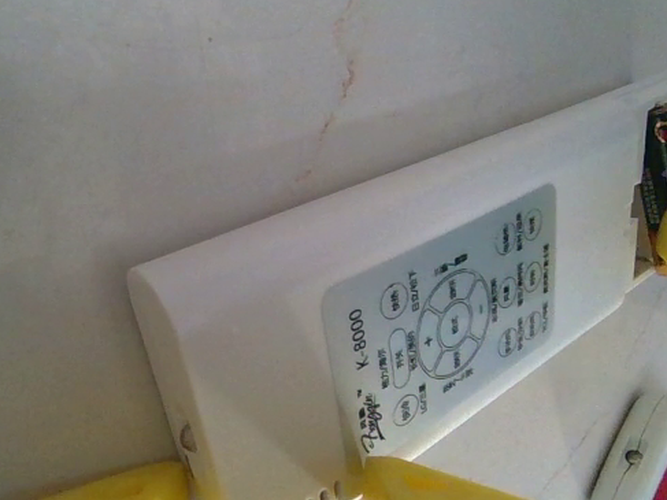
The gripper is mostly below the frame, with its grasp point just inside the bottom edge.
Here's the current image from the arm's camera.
shift to point the fingers at the white remote control at [274, 366] (cm; positive means right and down): (0.0, -2.8)
